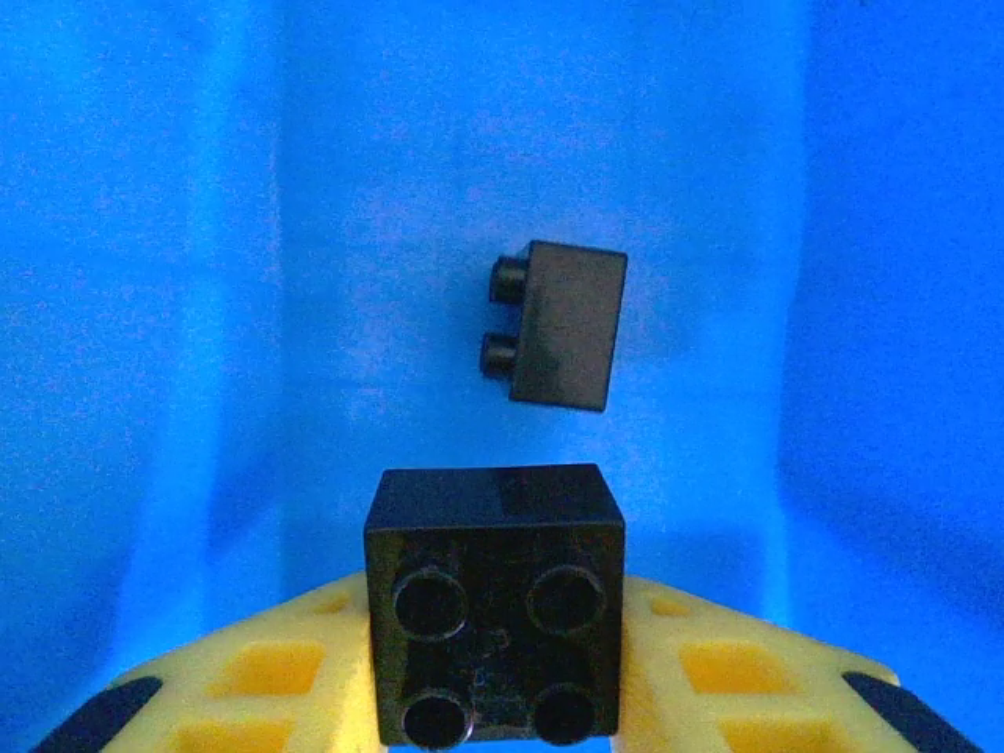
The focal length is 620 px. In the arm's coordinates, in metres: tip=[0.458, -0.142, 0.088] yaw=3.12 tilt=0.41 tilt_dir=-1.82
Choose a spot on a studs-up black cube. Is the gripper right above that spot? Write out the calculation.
Studs-up black cube: pixel (496, 563)
Going straight down, the gripper lands at: (498, 611)
Offset right in the picture ≈ -0.001 m
Offset up in the picture ≈ 0.014 m
Picture right, in the arm's axes = (cos(yaw), sin(yaw)) = (cos(3.12), sin(3.12)) = (-1.000, 0.022)
Picture up, in the arm's axes = (-sin(yaw), cos(yaw)) = (-0.022, -1.000)
Move = offset right · picture right + offset up · picture up = -0.001 · (-1.000, 0.022) + 0.014 · (-0.022, -1.000) = (0.001, -0.014) m
New position = tip + move = (0.458, -0.142) + (0.001, -0.014) = (0.459, -0.156) m
Length of the move = √(0.001² + (-0.014)²) = 0.014 m
Lined up (within 0.02 m)? 0.014 < 0.02, so yes
